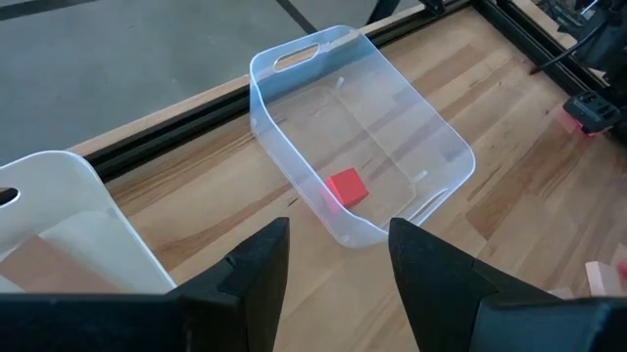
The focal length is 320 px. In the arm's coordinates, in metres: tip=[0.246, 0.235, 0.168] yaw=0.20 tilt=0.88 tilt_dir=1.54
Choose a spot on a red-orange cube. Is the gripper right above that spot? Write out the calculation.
Red-orange cube: at (345, 184)
Going straight down, the gripper lands at: (269, 304)
Error right in the picture: about 0.060 m
Error up in the picture: about 0.105 m
Picture right, in the arm's axes = (cos(yaw), sin(yaw)) = (cos(0.20), sin(0.20)) = (0.980, 0.199)
Picture up, in the arm's axes = (-sin(yaw), cos(yaw)) = (-0.199, 0.980)
Move = error right * picture right + error up * picture up = 0.060 * (0.980, 0.199) + 0.105 * (-0.199, 0.980) = (0.038, 0.115) m
Goal = tip + move = (0.246, 0.235) + (0.038, 0.115) = (0.284, 0.350) m
Distance to move = sqrt(0.038^2 + 0.115^2) = 0.121 m
Lined up (within 0.02 m)? 0.121 >= 0.02, so no
